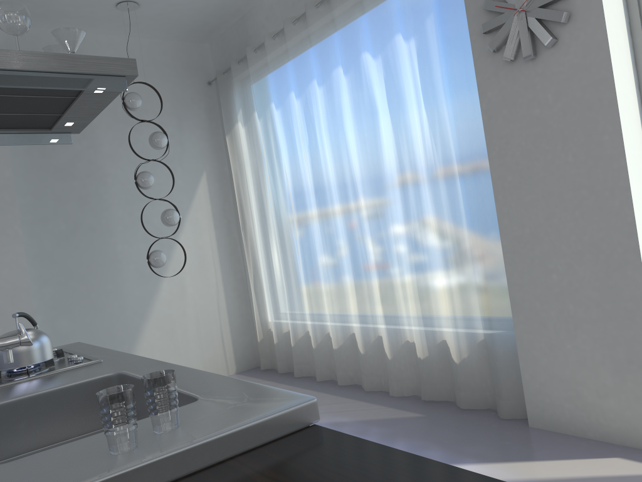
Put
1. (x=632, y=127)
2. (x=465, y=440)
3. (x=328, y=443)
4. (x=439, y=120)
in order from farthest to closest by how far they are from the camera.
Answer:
(x=439, y=120)
(x=465, y=440)
(x=632, y=127)
(x=328, y=443)

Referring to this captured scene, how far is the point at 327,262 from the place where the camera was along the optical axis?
464 centimetres

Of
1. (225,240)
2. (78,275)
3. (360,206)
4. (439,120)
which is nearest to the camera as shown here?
(439,120)

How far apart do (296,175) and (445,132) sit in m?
1.65

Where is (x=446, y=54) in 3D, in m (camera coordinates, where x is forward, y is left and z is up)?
(3.42, -0.77, 1.15)

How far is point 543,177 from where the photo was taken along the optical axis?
116 inches

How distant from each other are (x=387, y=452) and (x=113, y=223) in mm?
4697

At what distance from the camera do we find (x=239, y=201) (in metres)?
5.68

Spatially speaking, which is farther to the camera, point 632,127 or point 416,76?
point 416,76

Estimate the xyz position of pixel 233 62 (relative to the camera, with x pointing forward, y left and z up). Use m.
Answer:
(5.42, 0.85, 1.74)

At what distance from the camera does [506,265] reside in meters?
3.21

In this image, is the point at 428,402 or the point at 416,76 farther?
the point at 428,402

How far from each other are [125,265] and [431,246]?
9.76 feet

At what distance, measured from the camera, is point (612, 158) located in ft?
8.74

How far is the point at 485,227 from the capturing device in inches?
132

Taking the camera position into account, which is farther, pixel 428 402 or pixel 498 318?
pixel 428 402

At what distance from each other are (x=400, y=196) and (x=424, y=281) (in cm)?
61

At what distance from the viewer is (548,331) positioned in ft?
10.0

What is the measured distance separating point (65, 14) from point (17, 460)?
4.63 m

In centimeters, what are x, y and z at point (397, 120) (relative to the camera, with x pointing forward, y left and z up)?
(382, -52, 83)

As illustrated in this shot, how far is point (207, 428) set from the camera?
1.15 m

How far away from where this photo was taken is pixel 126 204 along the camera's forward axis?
5.30 metres

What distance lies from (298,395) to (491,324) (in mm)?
2359
